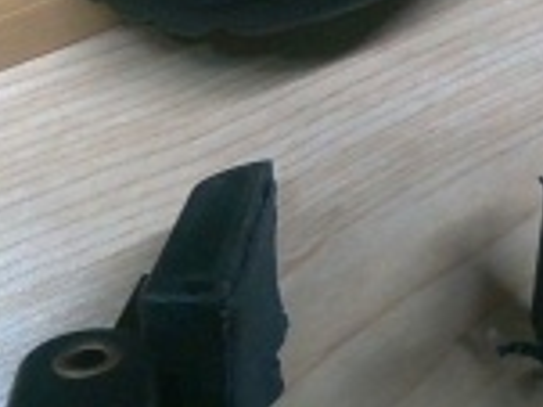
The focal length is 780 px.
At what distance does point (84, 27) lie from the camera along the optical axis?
5.38 inches

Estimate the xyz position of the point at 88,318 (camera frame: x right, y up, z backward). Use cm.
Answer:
(-2.5, -1.6, -11.2)

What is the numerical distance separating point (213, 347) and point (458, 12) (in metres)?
0.090

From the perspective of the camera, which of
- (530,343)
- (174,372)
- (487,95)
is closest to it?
(174,372)

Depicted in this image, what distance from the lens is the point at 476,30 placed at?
135 mm

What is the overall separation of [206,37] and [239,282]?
0.072 m

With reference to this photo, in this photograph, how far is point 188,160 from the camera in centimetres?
12.5

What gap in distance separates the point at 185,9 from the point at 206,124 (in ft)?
0.072

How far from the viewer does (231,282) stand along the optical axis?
0.074 m

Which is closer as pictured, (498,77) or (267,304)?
(267,304)

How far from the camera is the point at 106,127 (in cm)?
12.9

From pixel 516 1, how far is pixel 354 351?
7.3 cm

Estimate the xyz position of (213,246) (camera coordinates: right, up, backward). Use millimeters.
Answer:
(-6, -4, -79)

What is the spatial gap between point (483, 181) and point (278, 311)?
0.039 m

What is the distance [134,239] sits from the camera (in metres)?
0.118

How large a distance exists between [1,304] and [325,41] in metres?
0.067

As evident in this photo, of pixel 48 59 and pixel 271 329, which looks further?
pixel 48 59

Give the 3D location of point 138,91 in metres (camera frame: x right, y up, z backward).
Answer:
(-0.022, 0.018, -0.132)

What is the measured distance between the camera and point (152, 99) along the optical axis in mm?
131

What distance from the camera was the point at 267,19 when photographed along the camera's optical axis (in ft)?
0.362

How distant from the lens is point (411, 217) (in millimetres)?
117

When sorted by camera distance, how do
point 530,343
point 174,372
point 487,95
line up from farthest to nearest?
1. point 487,95
2. point 530,343
3. point 174,372

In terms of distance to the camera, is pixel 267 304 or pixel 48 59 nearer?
pixel 267 304
